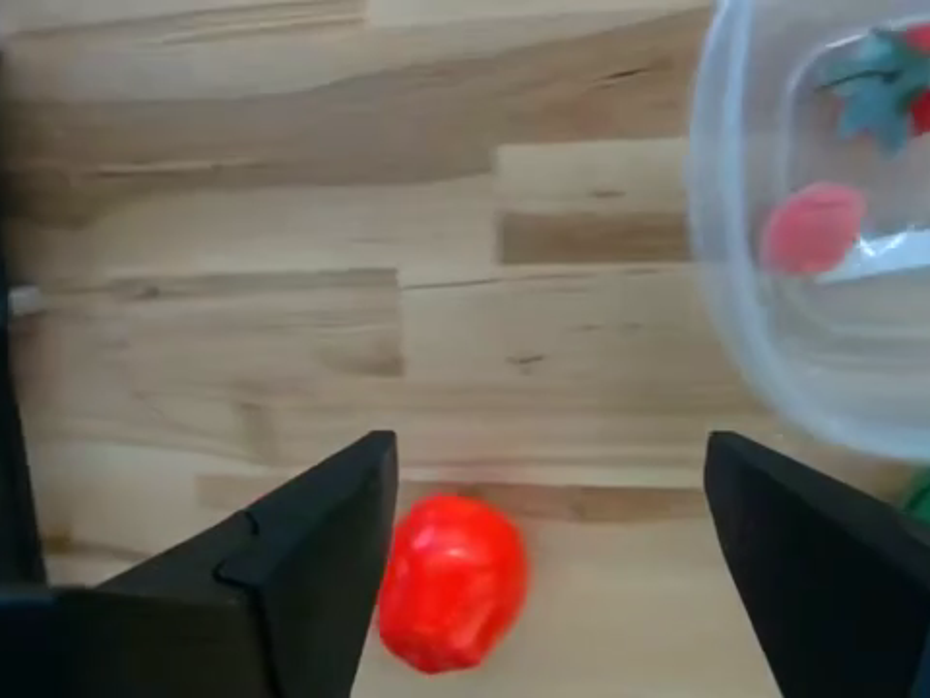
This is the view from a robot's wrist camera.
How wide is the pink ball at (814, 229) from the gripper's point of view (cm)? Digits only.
3.2
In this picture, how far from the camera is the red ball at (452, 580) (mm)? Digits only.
228
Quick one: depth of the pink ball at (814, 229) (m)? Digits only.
0.219
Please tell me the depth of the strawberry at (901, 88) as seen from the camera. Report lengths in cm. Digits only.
20.3
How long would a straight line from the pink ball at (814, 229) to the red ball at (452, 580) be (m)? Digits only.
0.180
